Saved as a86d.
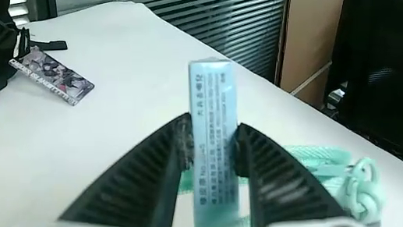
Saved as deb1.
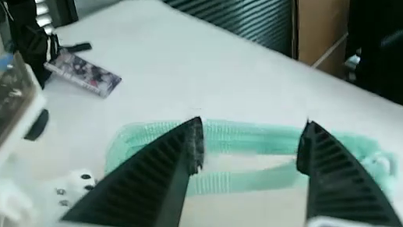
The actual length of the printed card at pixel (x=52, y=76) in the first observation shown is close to 92 millimetres.
